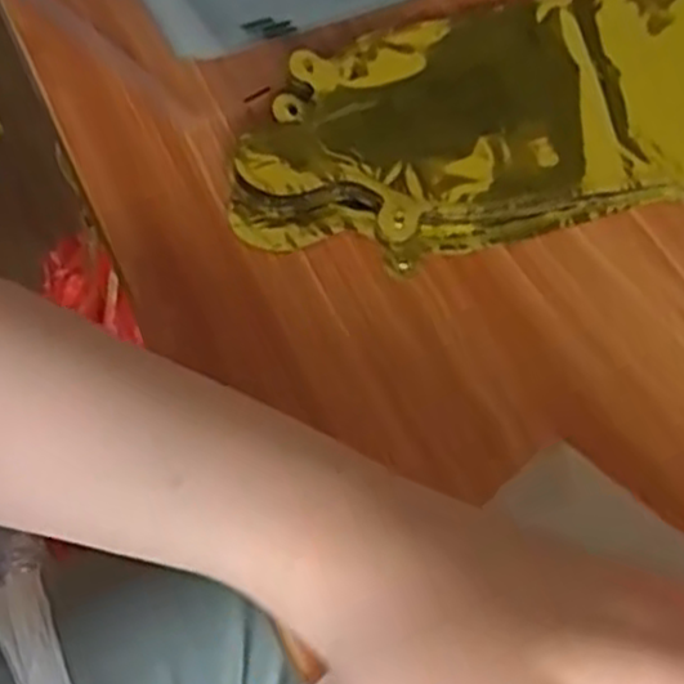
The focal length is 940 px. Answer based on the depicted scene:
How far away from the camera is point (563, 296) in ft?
1.152

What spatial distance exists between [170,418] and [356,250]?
0.430ft

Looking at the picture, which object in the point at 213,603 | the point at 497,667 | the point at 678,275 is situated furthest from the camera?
the point at 213,603

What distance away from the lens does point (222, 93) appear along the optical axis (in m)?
0.408

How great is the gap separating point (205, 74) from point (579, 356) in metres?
0.202

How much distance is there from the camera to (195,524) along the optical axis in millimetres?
246

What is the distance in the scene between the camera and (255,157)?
0.377 meters

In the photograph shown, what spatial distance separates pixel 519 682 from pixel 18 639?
1.102 ft

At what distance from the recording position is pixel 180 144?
379 mm

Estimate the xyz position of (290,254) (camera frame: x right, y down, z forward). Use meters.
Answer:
(-0.020, -0.034, 0.367)

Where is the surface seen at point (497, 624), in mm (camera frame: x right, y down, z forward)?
(35, 65, 215)

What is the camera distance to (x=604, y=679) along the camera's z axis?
8.21 inches

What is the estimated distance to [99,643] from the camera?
487 millimetres

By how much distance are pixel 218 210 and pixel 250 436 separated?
142 millimetres

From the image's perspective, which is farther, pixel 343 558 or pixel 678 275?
pixel 678 275

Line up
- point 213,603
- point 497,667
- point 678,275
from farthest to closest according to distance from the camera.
point 213,603, point 678,275, point 497,667

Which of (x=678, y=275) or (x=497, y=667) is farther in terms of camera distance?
(x=678, y=275)

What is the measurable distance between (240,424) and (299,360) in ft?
0.348

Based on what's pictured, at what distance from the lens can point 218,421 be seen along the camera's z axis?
260mm

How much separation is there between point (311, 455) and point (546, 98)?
248 millimetres

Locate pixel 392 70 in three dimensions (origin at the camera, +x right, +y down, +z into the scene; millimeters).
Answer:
(21, -117, 411)

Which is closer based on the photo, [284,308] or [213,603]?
[284,308]

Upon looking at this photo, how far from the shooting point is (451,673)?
0.208m
